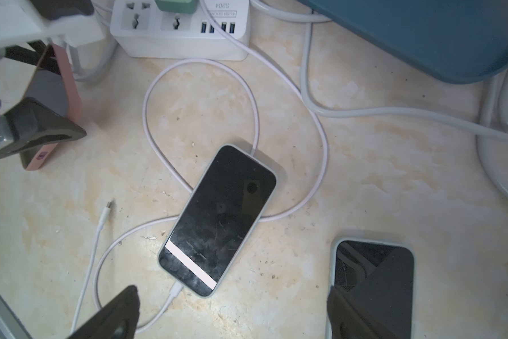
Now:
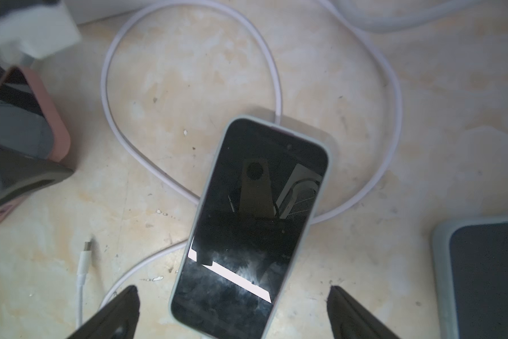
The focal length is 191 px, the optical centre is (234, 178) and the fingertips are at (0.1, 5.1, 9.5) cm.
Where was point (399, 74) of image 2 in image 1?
[330, 142]
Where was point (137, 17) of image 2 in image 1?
[178, 63]
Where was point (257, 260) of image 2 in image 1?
[222, 235]
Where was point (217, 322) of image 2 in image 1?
[187, 272]
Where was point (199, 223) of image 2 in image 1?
[188, 206]
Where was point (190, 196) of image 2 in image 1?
[187, 186]
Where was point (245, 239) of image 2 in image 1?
[217, 220]
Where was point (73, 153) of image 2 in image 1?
[113, 139]
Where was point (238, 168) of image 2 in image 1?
[220, 175]
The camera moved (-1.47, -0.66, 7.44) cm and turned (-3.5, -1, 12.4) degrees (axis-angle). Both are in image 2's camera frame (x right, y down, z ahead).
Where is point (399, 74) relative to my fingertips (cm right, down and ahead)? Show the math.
Same point in image 1: (330, 142)
Lens distortion: small
With the camera's turn undone = (330, 142) rotated by (3.5, 1, -12.4) degrees = (324, 109)
Parallax in x = 324 − 399 = -75 px
Pixels from centre = 324 − 234 = 90 px
Depth = (focal length × move right − pixels from centre × move ahead) / parallax = (191 × (-1.47) − 90 × 7.44) / (-75) = (-280.77 − 669.6) / (-75) = -950.37 / (-75) = 12.7 cm
Right of the camera ≈ 11.0 cm
Down from the camera ≈ -6.5 cm
From the fingertips = (right, down, depth) − fingertips = (11.0, -6.5, 12.7) − (0.1, 5.1, 9.5) = (10.9, -11.6, 3.2) cm
Between the fingers? no
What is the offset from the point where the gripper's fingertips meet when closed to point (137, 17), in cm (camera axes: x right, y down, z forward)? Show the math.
Same point in image 1: (178, 63)
Lens distortion: small
With the camera's turn undone = (178, 63) rotated by (3.5, 1, -12.4) degrees = (154, 62)
Parallax in y = 62 − 17 = 45 px
Pixels from centre = 62 − 178 = -116 px
Depth = (focal length × move down − pixels from centre × move ahead) / parallax = (191 × (-0.66) − (-116) × 7.44) / 45 = (-126.06 − (-863.04)) / 45 = 736.98 / 45 = 16.4 cm
Right of the camera ≈ -8.3 cm
Down from the camera ≈ -12.9 cm
From the fingertips = (right, down, depth) − fingertips = (-8.3, -12.9, 16.4) − (0.1, 5.1, 9.5) = (-8.4, -18.0, 6.9) cm
Between the fingers? no
